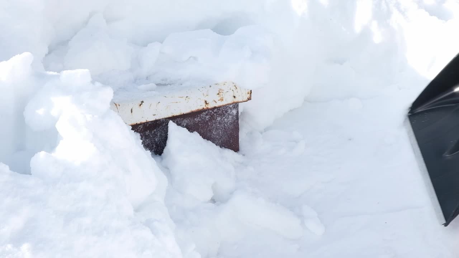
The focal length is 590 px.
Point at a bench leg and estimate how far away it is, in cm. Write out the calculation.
Location: (197, 122)
Edge pixels: (134, 130), (238, 123)
Apparent size = sqrt((238 - 134)^2 + (130 - 123)^2) = 104 px
True size: about 30.7 cm
Depth = focal length * true size / apparent size = 590 * 30.7 / 104 = 174.2 cm
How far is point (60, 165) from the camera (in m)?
1.170
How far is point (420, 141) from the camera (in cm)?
184.9
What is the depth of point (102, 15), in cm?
166.8
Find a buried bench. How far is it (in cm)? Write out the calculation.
Location: (185, 113)
Edge pixels: (112, 109), (249, 99)
Apparent size = sqrt((249 - 112)^2 + (109 - 99)^2) = 137 px
True size: about 39.1 cm
Depth = focal length * true size / apparent size = 590 * 39.1 / 137 = 168.4 cm
